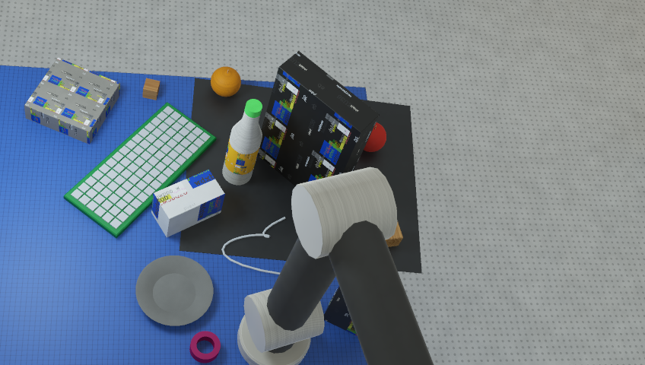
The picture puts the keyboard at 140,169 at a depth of 1.72 m.
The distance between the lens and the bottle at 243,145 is 1.65 m.
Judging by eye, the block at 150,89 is 1.81 m from the camera.
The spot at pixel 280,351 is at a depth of 1.57 m.
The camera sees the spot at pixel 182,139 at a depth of 1.78 m.
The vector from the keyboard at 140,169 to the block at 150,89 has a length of 0.19 m.
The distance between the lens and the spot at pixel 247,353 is 1.56 m.
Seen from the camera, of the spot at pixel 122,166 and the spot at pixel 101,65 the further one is the spot at pixel 101,65.
